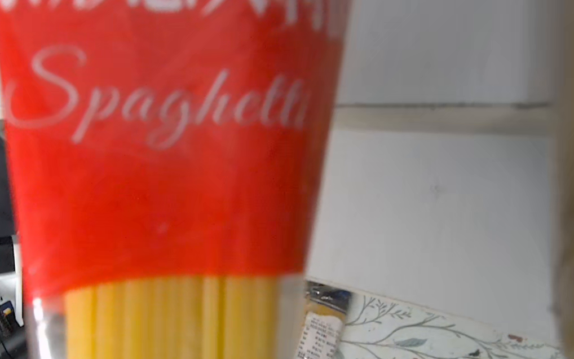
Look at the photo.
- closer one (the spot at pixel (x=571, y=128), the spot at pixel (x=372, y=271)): the spot at pixel (x=571, y=128)
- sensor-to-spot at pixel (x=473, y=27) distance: 16.4cm
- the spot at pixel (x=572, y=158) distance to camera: 12.7cm
